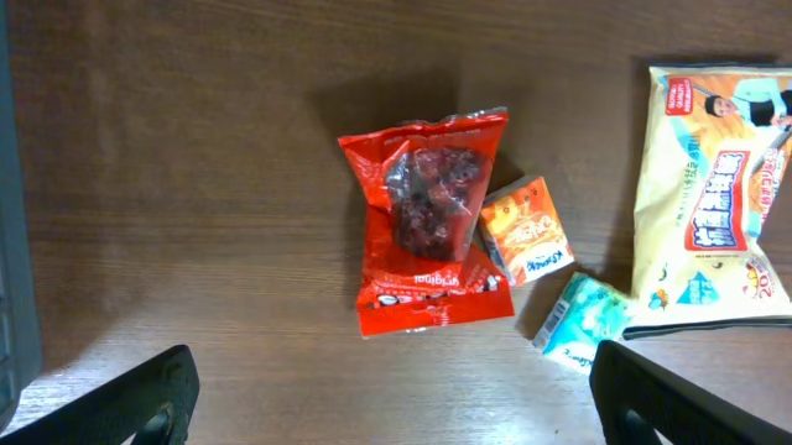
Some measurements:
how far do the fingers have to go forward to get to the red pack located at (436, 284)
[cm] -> 15.4 cm
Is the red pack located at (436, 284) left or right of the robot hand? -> right
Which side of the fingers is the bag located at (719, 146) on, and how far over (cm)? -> right: 24.7 cm
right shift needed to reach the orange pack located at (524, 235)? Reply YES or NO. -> YES
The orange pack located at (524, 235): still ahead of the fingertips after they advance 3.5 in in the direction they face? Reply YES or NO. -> YES
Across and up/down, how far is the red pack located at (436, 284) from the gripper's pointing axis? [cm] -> right: 2.7 cm / down: 8.4 cm
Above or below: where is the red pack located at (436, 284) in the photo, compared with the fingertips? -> above
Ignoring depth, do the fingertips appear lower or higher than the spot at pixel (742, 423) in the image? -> higher
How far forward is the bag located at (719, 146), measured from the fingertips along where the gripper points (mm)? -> 229 mm
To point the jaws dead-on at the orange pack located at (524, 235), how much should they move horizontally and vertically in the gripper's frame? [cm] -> right: 9.5 cm / down: 6.9 cm
